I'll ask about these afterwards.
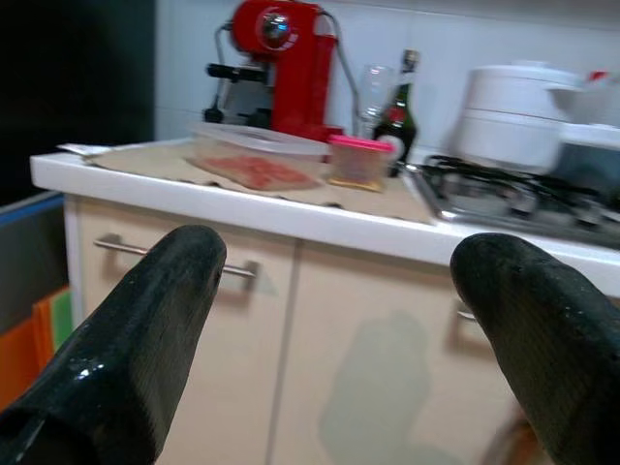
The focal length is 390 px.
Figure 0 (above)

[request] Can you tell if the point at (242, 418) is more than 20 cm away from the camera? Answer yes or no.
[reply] Yes.
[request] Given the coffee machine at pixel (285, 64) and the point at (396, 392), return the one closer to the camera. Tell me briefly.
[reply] Should be the point at (396, 392).
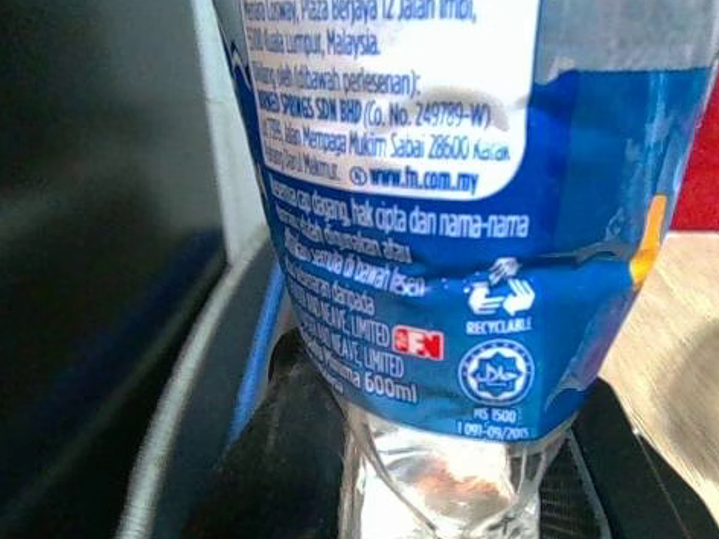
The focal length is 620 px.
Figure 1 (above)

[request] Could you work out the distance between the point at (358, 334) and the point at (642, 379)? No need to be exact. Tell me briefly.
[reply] Somewhere around 21 cm.
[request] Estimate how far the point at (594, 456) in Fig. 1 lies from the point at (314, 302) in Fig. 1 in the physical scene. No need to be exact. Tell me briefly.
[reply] Best guess: 4 cm.
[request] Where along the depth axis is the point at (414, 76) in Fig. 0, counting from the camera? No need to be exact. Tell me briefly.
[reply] It's roughly 86 cm from the lens.
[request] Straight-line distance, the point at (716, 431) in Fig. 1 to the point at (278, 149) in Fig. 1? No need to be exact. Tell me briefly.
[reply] I'd say 21 cm.
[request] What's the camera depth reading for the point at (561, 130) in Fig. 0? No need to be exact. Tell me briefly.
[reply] About 66 cm from the camera.
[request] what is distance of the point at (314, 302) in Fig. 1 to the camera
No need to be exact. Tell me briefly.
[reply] Approximately 7 cm.
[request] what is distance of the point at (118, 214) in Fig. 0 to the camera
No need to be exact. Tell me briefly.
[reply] It's roughly 45 cm from the lens.
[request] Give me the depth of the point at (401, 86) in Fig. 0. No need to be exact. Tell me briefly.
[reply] 81 cm.
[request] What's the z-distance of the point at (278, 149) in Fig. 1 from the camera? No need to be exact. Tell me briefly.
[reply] 6 cm.
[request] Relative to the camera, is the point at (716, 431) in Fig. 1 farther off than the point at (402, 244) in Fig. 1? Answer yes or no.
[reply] Yes.
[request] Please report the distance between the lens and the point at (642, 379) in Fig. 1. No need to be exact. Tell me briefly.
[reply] Looks like 24 cm.
